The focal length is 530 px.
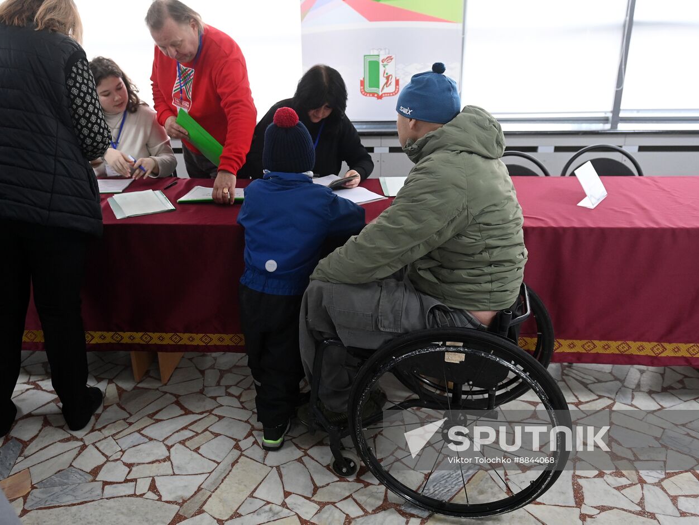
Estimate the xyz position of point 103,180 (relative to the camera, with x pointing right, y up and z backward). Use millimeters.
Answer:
(-1080, 357, -2332)

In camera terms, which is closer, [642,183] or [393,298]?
[393,298]

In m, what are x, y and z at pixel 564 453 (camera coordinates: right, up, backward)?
(0.52, -0.46, -1.27)

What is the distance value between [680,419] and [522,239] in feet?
3.32

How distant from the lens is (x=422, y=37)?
3.26m

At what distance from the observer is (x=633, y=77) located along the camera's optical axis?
3.36 meters

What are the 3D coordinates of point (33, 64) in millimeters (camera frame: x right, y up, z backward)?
(-829, 521, -1400)

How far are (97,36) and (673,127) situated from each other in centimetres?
379

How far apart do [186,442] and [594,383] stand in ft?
4.97

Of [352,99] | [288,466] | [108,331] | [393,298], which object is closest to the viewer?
[393,298]

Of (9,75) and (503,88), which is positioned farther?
(503,88)

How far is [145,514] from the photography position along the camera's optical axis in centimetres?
149

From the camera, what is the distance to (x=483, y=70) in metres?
3.41

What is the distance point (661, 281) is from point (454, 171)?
3.09ft

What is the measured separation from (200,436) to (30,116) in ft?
3.60

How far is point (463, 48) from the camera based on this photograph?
10.9 feet

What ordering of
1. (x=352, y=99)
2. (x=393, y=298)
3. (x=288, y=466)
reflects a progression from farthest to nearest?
(x=352, y=99)
(x=288, y=466)
(x=393, y=298)

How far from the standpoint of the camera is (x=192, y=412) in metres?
1.91

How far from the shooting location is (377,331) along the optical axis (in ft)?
4.49

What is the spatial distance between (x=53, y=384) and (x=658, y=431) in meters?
2.03

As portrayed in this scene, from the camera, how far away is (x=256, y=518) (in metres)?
1.47

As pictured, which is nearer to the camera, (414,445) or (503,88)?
(414,445)

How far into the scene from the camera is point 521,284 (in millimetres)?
1496
